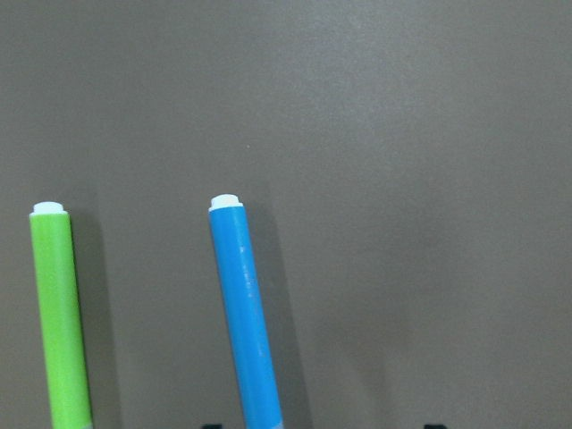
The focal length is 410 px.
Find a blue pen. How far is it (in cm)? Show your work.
Location: (229, 225)
Edge pixels: (226, 316), (262, 309)
Size in the image = √((262 − 226)² + (316 − 309)²) = 37 px
Real size ≈ 1.5 cm
Depth = focal length × real size / size in the image = 410 × 1.5 / 37 = 16.6 cm
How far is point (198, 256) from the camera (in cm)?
18.8
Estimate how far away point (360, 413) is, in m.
0.18
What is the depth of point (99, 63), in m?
0.20
